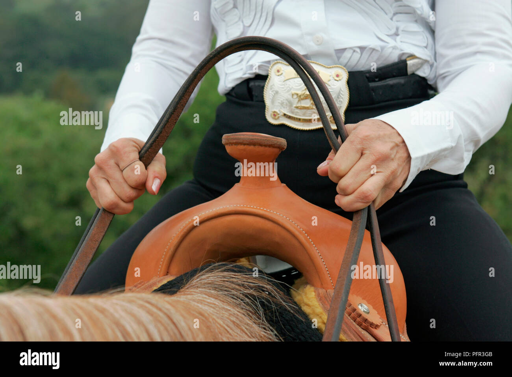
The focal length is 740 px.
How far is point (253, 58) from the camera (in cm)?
94.8
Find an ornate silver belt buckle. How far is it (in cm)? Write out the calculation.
Pixel: (299, 98)
Edges: (265, 100), (348, 89)
Size in pixels = sqrt((348 - 265)**2 + (100 - 89)**2) = 84 px
True size ~ 10.3 cm
Distance from the camera = focal length * true size / size in pixels = 740 * 10.3 / 84 = 90.7 cm
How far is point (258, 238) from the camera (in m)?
0.790
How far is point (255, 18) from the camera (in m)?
0.956
